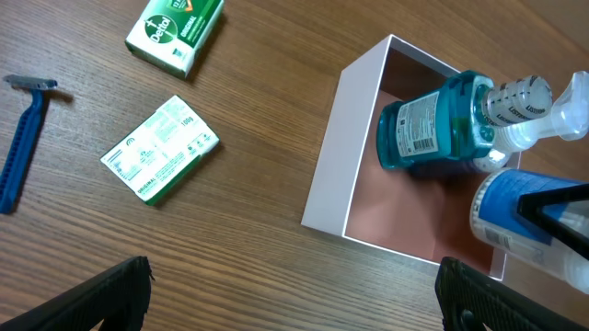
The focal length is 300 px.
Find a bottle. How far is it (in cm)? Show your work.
Position in the image: (436, 127)
Endpoints: (377, 127), (551, 104)
Size in pixels = sqrt((551 - 377)^2 + (127 - 104)^2) = 176 px
True size ≈ 17.0 cm
Distance = focal length * true size / size in pixels = 300 * 17.0 / 176 = 29.0 cm
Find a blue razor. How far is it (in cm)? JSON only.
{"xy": [38, 85], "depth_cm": 23.6}
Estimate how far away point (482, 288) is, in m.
0.072
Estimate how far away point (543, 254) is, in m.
0.218
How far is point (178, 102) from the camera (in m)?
0.267
